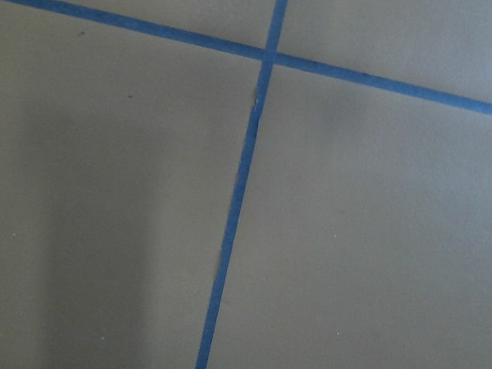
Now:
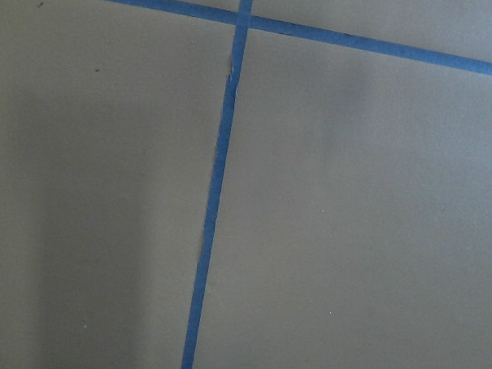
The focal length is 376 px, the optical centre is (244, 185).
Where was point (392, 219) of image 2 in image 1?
[399, 247]
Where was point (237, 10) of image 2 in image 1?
[264, 47]
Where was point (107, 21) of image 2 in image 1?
[143, 51]
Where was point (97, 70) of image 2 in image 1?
[130, 96]
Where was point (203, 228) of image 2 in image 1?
[221, 248]
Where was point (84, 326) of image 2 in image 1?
[103, 337]
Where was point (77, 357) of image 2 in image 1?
[94, 366]
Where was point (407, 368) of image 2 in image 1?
out of view
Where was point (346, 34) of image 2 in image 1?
[363, 73]
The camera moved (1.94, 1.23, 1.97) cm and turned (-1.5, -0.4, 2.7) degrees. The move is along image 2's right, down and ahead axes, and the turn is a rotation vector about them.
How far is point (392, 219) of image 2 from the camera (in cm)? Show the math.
In image 1: (399, 247)
Lens distortion: small
Corrected for the turn = (399, 247) rotated by (1.5, 0.4, -2.7) degrees = (404, 230)
Disparity in x = 404 − 392 = 12 px
Pixels from centre = 404 − 244 = 160 px
Depth = (focal length × move right − pixels from centre × move ahead) / disparity = (376 × 1.94 − 160 × 1.97) / 12 = (729.44 − 315.2) / 12 = 414.24 / 12 = 34.5 cm
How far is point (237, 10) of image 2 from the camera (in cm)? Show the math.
In image 1: (264, 47)
Lens distortion: small
Corrected for the turn = (264, 47) rotated by (1.5, 0.4, -2.7) degrees = (260, 35)
Disparity in y = 35 − 10 = 25 px
Pixels from centre = 35 − 185 = -150 px
Depth = (focal length × move down − pixels from centre × move ahead) / disparity = (376 × 1.23 − (-150) × 1.97) / 25 = (462.48 − (-295.5)) / 25 = 757.98 / 25 = 30.3 cm
